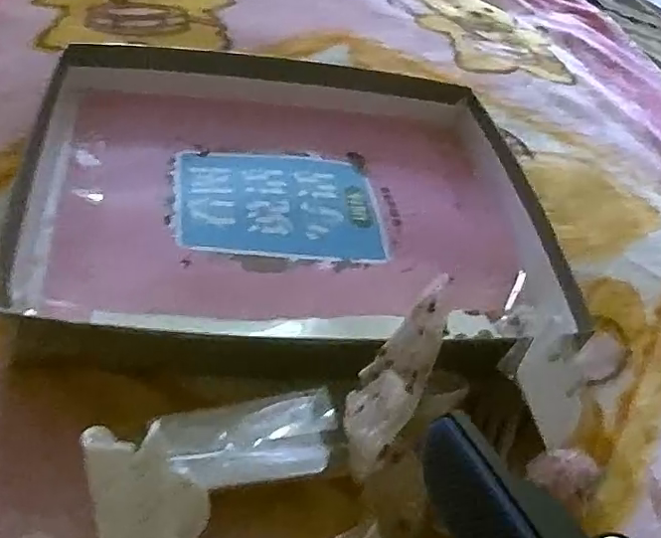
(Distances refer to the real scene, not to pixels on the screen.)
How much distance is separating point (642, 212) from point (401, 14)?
31.2cm

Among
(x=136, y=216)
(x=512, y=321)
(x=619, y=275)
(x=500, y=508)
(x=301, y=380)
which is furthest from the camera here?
(x=619, y=275)

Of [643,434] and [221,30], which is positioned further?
[221,30]

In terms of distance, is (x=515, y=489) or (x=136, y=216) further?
(x=136, y=216)

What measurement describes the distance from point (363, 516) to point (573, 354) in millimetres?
139

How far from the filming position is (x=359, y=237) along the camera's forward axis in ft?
1.183

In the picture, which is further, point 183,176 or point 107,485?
point 183,176

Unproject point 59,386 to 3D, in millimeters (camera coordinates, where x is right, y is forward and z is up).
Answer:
(-118, 249, -53)

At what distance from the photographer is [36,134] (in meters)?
0.303

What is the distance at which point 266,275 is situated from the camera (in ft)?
1.063

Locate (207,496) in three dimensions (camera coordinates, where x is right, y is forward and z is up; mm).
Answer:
(-44, 223, -88)

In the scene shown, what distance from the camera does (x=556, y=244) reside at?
0.359 meters

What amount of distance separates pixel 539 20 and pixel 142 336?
0.689m

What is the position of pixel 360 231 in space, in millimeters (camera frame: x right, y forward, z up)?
(18, 363, 22)

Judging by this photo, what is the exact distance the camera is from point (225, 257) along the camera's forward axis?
12.73 inches

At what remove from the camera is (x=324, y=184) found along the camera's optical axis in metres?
0.379

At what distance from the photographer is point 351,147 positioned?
0.421 metres

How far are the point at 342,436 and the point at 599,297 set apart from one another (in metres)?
0.241

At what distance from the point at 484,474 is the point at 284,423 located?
0.159m

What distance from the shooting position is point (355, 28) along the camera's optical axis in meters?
0.555

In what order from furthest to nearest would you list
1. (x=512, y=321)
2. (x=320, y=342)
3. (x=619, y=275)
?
(x=619, y=275) > (x=512, y=321) > (x=320, y=342)

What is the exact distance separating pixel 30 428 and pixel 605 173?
1.602 ft

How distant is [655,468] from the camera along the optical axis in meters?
0.311
